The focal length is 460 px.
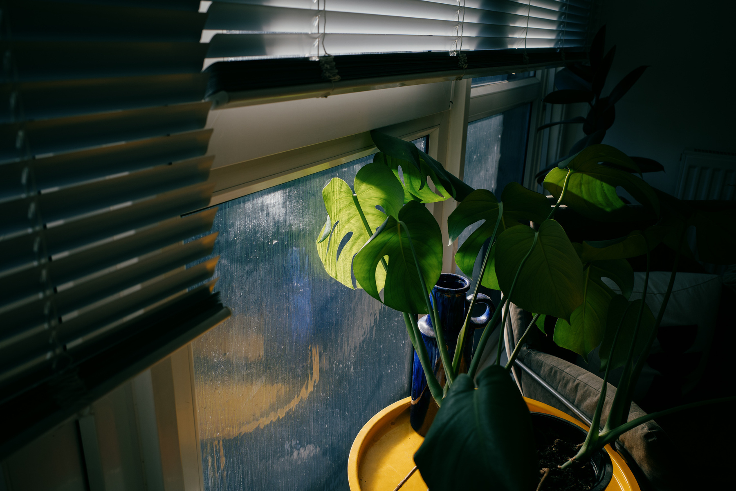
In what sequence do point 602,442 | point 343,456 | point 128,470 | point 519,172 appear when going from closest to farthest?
point 128,470, point 602,442, point 343,456, point 519,172

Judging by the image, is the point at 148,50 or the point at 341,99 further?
the point at 341,99

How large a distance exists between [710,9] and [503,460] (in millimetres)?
2587

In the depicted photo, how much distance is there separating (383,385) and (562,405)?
1.51 feet

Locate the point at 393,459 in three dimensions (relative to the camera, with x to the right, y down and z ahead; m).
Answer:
(0.05, 0.44, 0.95)

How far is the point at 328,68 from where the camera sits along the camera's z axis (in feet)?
2.01

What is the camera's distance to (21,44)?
0.34 m

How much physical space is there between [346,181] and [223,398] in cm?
50

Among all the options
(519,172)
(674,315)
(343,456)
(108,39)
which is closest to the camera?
(108,39)

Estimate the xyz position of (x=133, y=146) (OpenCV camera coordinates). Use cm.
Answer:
(-22, -9, 44)

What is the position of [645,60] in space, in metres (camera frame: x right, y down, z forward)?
(1.38, -0.92, 2.30)

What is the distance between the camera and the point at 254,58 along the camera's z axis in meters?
0.62

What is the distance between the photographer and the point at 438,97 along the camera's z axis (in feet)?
3.61

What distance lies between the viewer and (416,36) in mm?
902

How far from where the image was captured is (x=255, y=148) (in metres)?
0.62

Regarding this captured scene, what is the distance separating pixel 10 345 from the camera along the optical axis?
14.6 inches

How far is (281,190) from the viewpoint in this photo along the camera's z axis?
2.62ft

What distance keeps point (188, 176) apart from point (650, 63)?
2.55 meters

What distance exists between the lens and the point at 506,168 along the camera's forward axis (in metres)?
2.02

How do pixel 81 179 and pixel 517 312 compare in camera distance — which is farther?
pixel 517 312

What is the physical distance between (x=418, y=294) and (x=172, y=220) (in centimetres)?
36

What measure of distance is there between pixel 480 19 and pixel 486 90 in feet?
1.42
